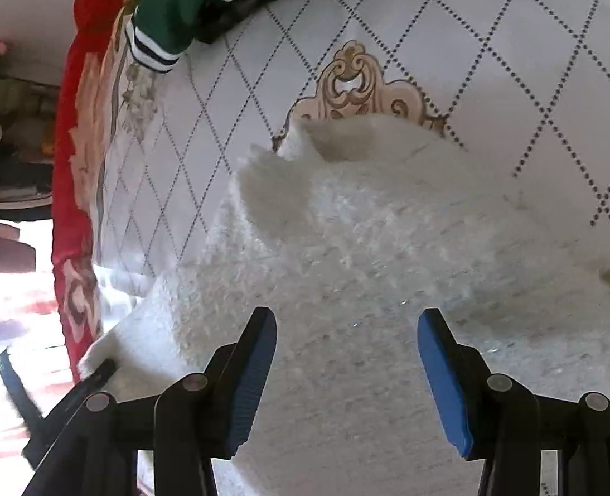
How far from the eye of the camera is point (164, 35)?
0.865 feet

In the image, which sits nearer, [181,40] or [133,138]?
[181,40]

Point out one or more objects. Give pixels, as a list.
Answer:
- tan scroll ornament (354,83)
- white garment (377,272)

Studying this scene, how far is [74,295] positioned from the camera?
0.572 m

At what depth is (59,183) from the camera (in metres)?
0.595

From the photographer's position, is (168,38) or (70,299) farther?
(70,299)

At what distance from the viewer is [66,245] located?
1.918 feet

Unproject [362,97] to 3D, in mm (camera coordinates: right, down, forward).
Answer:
(38, -102, 215)

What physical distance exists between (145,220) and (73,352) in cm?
45.5

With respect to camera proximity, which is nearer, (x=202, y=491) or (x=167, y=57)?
(x=202, y=491)

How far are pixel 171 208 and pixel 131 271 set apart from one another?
0.127 metres

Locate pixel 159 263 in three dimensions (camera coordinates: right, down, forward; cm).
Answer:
(-17.1, 2.1, 37.7)

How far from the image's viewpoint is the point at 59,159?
59.4 centimetres

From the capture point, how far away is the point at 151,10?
244 mm

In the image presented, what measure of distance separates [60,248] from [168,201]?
1.452 feet

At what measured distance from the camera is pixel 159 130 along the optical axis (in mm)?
364

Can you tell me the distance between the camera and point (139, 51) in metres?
0.292

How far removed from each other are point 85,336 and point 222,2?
0.622 meters
